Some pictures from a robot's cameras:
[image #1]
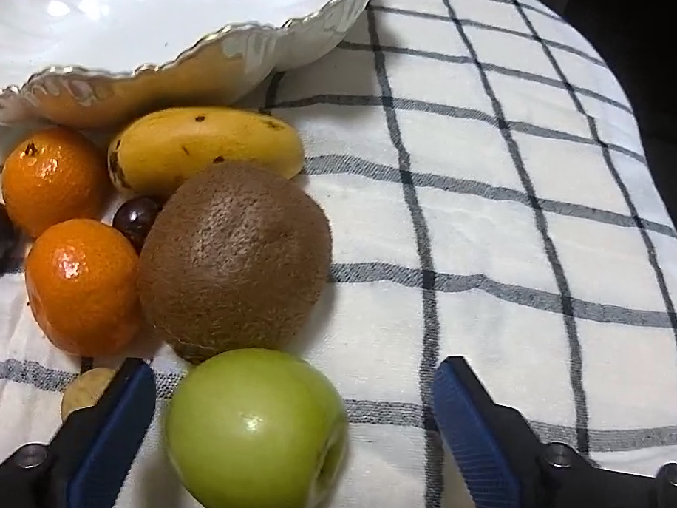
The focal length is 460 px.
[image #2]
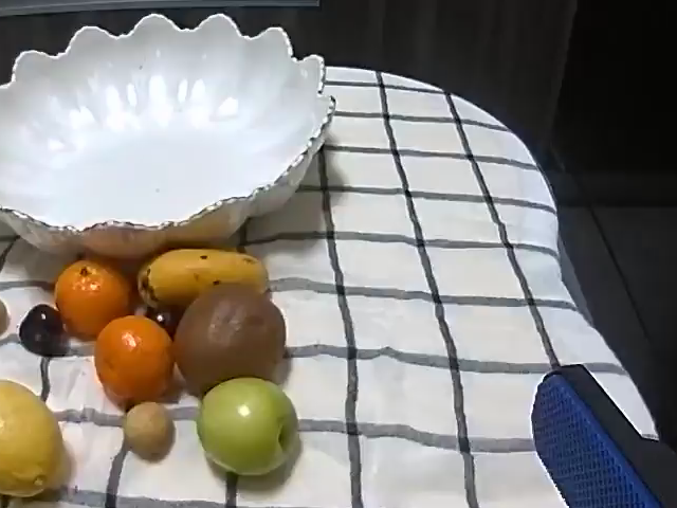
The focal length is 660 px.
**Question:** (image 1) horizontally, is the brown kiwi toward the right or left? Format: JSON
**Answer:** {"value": "left"}

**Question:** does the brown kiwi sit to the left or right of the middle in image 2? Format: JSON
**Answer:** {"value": "left"}

